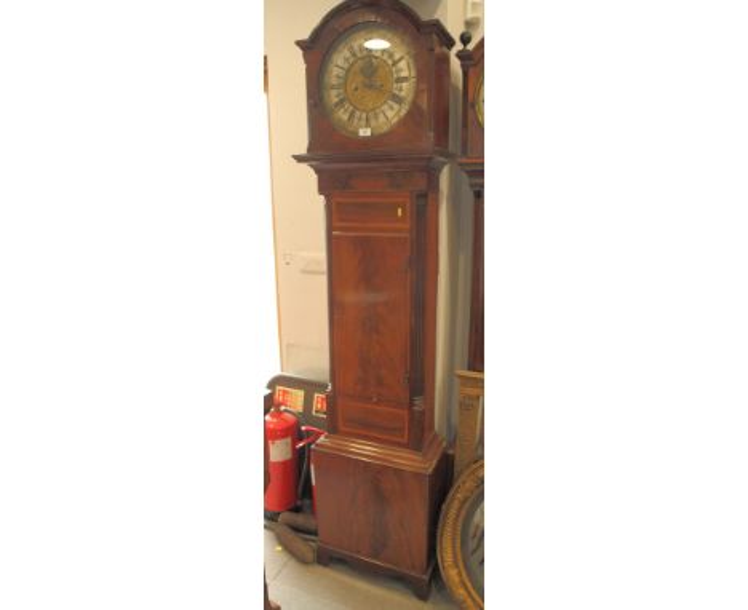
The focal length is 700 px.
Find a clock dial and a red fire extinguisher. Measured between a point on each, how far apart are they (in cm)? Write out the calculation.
Clock dial: at (368, 80), depth: about 219.7 cm
Red fire extinguisher: at (285, 457), depth: about 282.4 cm
Difference in the image plane: about 137.0 cm
Depth difference = 282.4 - 219.7 = 62.7 cm
Total distance = sqrt(difference in the image plane^2 + depth difference^2) = sqrt(137.0^2 + 62.7^2) = 150.7 cm
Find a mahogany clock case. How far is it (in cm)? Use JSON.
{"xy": [477, 187], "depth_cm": 231.4}
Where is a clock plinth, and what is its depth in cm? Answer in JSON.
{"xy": [381, 507], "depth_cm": 241.7}
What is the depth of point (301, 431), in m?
2.94
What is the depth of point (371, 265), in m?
2.31
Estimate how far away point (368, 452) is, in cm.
241.6
